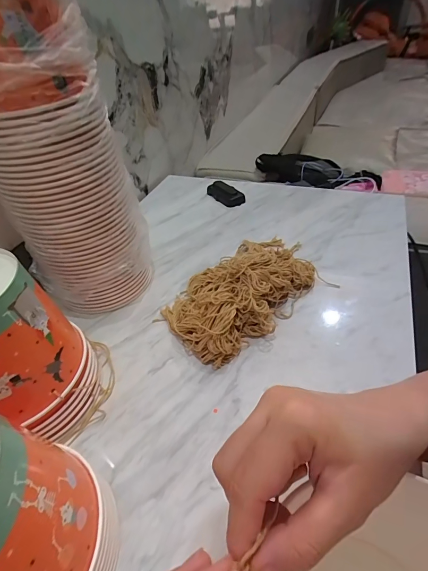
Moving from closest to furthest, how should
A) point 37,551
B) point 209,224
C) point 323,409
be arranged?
1. point 323,409
2. point 37,551
3. point 209,224

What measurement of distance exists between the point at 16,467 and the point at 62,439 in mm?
191

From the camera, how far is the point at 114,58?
672 mm

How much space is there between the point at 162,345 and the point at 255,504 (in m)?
0.33

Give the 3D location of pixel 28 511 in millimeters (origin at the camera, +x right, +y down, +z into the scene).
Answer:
(-117, 142, 201)

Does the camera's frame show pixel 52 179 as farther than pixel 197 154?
No

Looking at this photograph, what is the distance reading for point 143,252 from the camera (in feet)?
1.74

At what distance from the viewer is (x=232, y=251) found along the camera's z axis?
0.62 meters

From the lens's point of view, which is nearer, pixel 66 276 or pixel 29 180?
pixel 29 180

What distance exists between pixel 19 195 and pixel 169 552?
416 millimetres

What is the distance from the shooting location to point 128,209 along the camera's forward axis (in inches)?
18.68

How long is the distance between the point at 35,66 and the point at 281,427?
1.252 feet

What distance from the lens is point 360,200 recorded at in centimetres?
70.4

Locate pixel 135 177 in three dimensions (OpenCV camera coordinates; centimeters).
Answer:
(-19.7, -26.8, 79.5)

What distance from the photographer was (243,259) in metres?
0.47

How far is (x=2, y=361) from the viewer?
0.974ft

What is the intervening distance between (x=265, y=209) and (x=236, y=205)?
0.233 feet

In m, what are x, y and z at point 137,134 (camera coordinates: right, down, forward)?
(-0.184, -0.364, 0.771)

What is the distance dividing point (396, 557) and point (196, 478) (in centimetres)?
18.6

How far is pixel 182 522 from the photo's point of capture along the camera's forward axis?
30.9 cm

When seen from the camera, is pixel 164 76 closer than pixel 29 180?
No

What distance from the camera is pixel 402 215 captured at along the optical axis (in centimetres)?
65.3

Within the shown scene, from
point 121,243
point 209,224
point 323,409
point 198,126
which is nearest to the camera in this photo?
point 323,409
